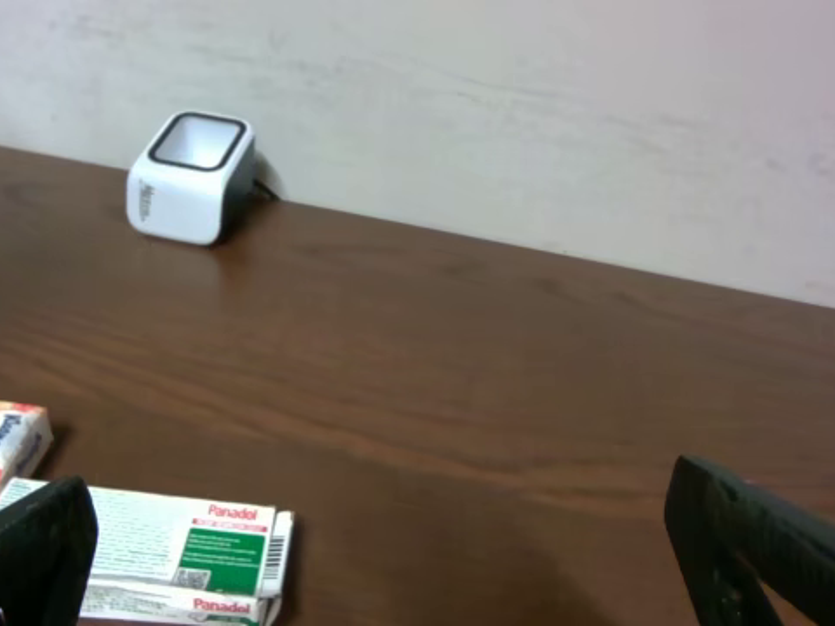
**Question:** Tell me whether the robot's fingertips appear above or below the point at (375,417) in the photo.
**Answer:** below

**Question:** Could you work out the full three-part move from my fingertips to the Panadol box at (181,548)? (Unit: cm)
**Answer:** left 7.9 cm / down 11.8 cm / forward 10.1 cm

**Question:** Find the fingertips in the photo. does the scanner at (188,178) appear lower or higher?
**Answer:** higher

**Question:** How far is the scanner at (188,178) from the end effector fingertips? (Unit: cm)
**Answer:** 42.3 cm

